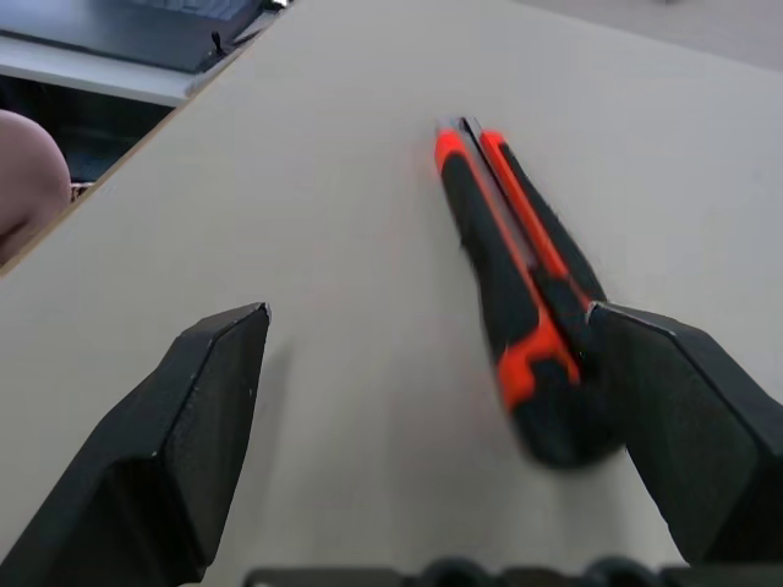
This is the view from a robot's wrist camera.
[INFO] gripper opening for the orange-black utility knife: 3.6 cm
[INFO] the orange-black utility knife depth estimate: 14.1 cm
